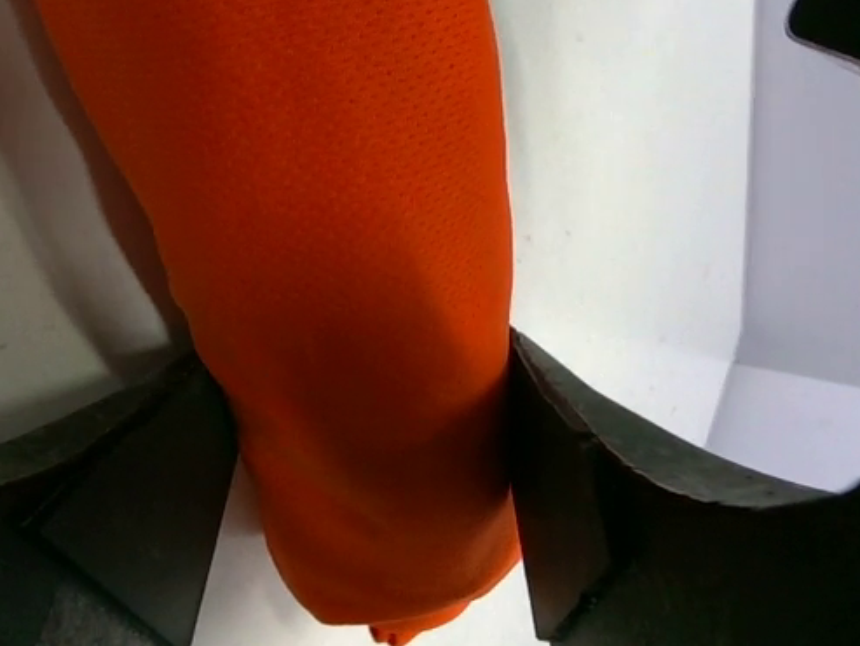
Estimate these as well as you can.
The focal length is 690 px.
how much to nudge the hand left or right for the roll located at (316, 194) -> left: 0.5 centimeters
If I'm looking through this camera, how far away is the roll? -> 9.7 centimeters
